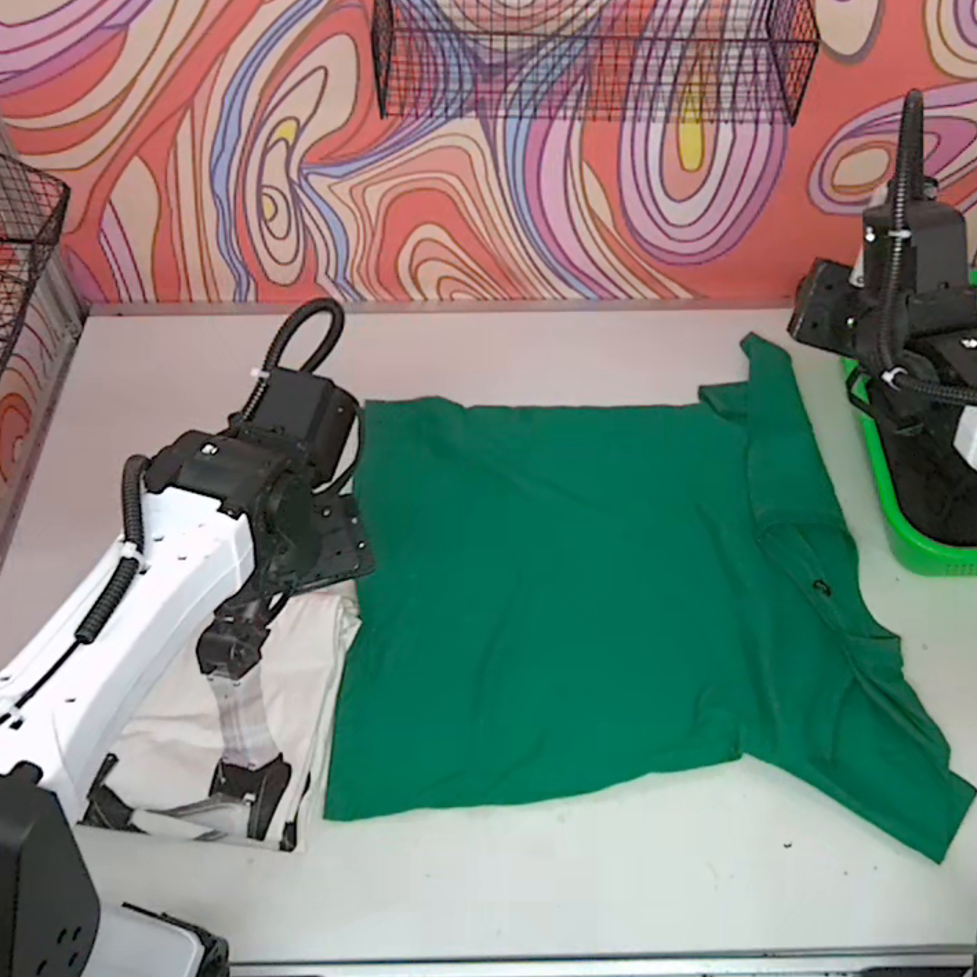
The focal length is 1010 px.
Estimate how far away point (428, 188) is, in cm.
115.5
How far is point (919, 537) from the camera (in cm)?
92.8
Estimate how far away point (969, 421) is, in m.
0.610
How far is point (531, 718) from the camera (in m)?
0.904
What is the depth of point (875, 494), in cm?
98.4
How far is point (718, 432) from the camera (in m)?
1.124
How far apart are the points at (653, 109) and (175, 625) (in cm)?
79.1
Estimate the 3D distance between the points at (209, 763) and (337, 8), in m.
0.709
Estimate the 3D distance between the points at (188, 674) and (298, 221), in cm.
54.6
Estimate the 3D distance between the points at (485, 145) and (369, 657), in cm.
56.4
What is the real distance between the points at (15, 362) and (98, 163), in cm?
25.4
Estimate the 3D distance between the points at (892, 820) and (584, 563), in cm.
34.8
